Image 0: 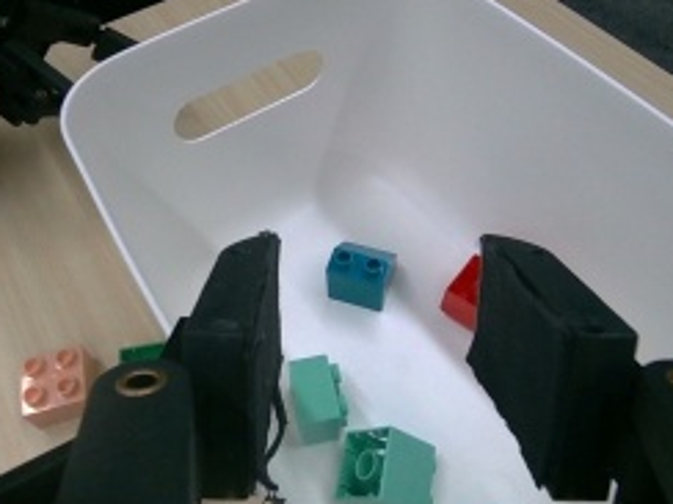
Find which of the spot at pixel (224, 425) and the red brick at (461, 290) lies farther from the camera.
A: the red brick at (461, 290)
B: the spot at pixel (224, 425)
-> A: the red brick at (461, 290)
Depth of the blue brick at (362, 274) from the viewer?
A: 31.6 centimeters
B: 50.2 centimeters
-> A: 31.6 centimeters
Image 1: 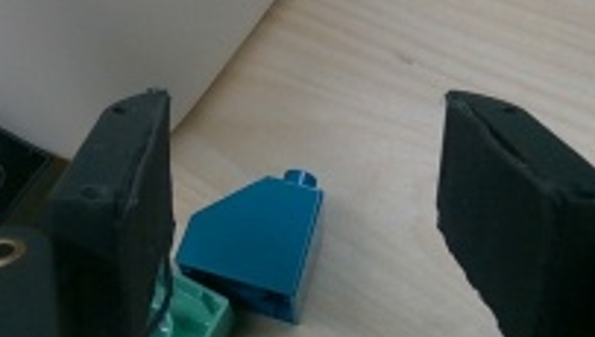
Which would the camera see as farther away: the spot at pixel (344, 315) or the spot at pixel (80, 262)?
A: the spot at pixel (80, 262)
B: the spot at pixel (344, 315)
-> B: the spot at pixel (344, 315)
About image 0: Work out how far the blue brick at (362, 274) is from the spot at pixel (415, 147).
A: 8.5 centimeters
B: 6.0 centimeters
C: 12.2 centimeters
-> A: 8.5 centimeters
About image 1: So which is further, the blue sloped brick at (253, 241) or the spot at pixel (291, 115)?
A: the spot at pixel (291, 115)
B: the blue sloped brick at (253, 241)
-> A: the spot at pixel (291, 115)
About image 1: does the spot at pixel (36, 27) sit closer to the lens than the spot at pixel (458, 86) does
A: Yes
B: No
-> A: Yes
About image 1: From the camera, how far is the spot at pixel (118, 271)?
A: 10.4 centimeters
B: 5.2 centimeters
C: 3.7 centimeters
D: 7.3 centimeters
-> D: 7.3 centimeters
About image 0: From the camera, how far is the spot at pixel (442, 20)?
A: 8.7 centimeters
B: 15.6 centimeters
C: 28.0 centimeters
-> C: 28.0 centimeters
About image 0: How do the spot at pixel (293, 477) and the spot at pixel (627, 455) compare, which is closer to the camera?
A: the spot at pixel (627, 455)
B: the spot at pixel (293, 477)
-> A: the spot at pixel (627, 455)
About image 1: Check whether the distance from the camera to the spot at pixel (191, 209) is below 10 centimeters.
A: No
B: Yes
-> A: No
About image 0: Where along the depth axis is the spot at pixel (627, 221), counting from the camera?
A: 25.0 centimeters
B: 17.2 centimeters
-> A: 25.0 centimeters
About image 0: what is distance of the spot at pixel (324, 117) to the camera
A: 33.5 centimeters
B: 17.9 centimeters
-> A: 33.5 centimeters
